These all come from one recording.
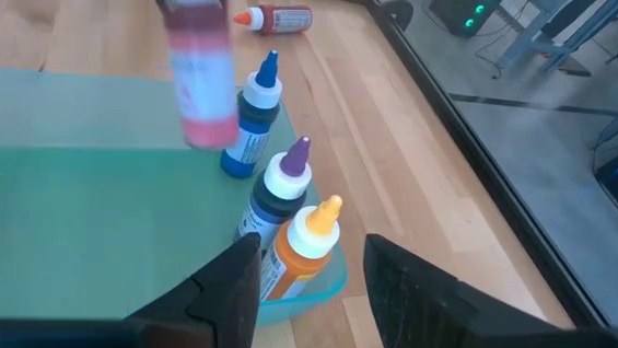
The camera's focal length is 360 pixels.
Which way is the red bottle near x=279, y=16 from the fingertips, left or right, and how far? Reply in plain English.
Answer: That's 1 centimetre to the left.
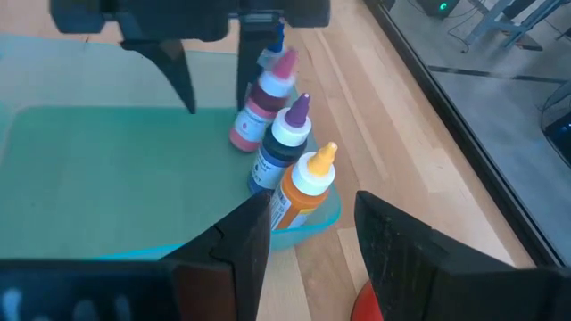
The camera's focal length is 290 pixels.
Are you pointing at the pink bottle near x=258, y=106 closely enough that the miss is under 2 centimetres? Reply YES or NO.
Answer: NO
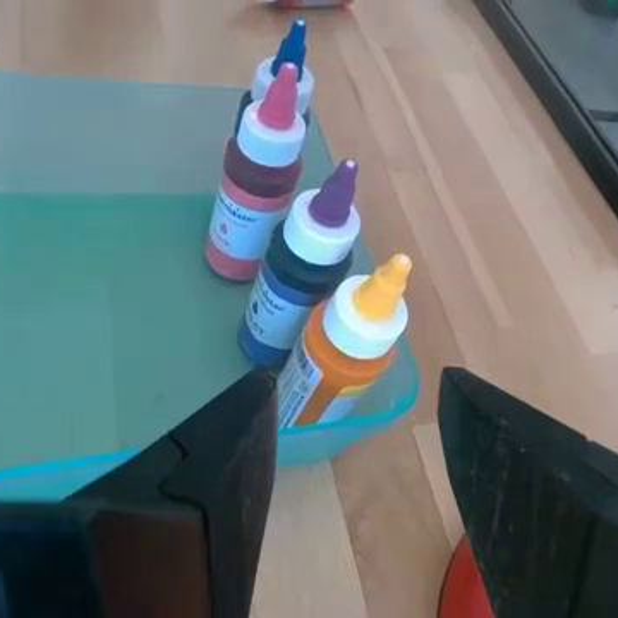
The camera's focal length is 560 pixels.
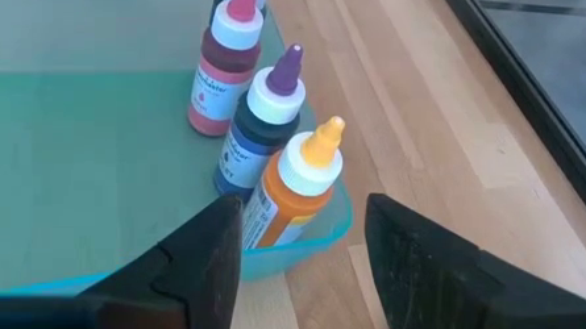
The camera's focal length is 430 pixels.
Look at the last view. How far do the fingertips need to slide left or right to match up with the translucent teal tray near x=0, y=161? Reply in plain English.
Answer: Close to 17 centimetres to the left.
